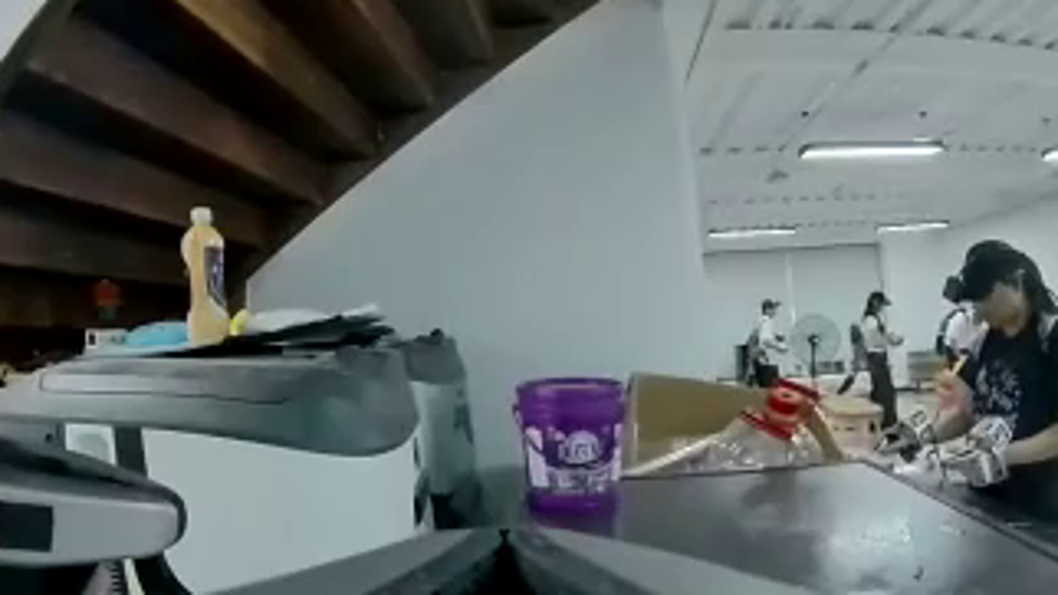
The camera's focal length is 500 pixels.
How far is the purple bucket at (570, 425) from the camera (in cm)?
70.0
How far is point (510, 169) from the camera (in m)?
1.775
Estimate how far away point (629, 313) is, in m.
1.780
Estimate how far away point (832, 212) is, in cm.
475.2
